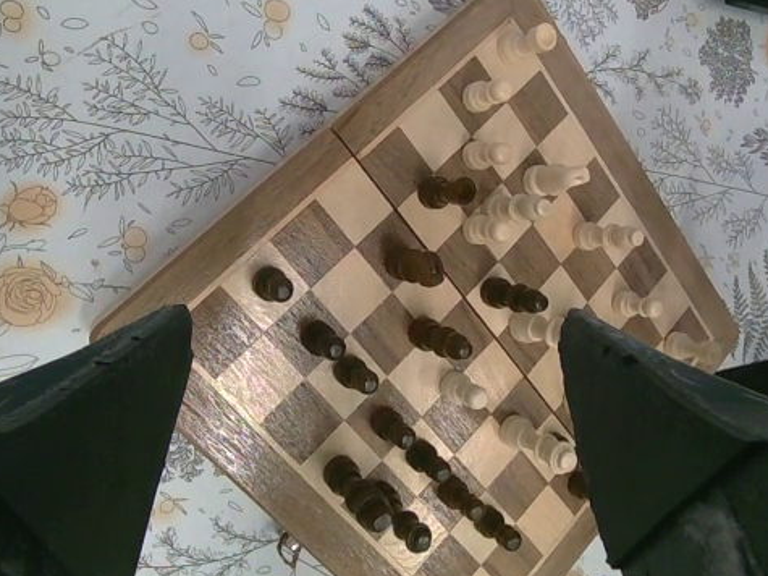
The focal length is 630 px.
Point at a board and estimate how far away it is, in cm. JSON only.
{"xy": [267, 411], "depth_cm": 29.4}
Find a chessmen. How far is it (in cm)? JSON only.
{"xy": [429, 337], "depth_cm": 30.8}
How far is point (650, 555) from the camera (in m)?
0.098
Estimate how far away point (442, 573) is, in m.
0.337
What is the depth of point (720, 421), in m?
0.080
